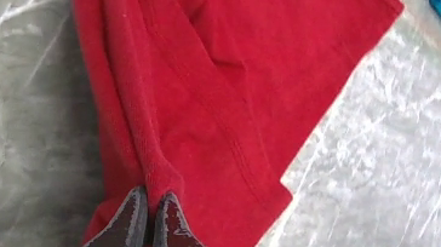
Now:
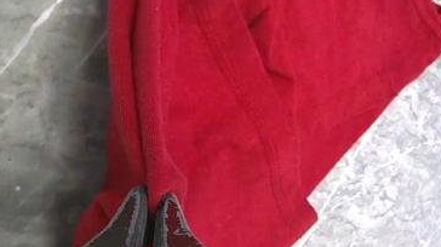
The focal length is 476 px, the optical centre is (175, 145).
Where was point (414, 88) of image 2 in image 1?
[377, 57]
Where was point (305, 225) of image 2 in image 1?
[282, 206]
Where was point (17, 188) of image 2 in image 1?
out of view
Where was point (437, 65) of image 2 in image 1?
[397, 32]
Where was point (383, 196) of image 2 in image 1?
[361, 167]
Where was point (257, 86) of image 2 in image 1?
[209, 78]
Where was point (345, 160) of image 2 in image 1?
[315, 136]
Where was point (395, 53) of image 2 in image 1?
[348, 27]
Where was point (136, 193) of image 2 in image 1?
on the gripper
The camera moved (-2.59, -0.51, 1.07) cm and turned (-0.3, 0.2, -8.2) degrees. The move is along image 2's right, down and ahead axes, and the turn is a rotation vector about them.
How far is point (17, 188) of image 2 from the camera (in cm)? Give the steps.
Same point in image 1: out of view, so can't triangulate
Estimated depth ≈ 23.9 cm
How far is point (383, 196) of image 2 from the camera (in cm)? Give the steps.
Same point in image 1: (361, 167)
Lens distortion: small
With the camera's turn undone = (361, 167) rotated by (0.3, -0.2, 8.2) degrees = (354, 191)
Parallax in x = 354 - 383 = -29 px
Pixels from centre = 354 - 175 = 179 px
Depth = (focal length · move right - pixels from centre · move ahead) / parallax = (476 · (-2.59) - 179 · 1.07) / (-29) = (-1232.84 - 191.53) / (-29) = -1424.37 / (-29) = 49.1 cm
